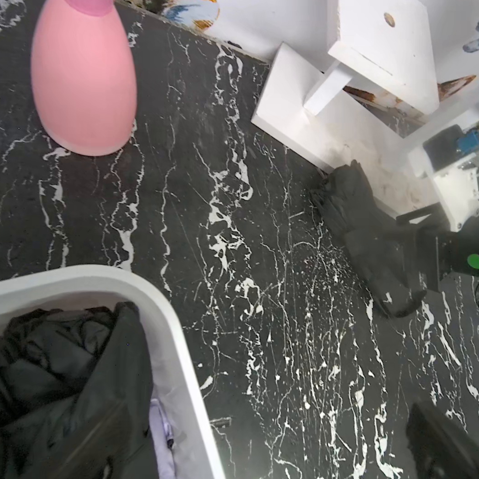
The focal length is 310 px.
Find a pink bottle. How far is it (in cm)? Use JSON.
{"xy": [84, 81], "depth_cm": 22.9}
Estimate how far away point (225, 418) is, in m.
0.303
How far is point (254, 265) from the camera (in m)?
0.360
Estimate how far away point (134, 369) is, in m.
0.167
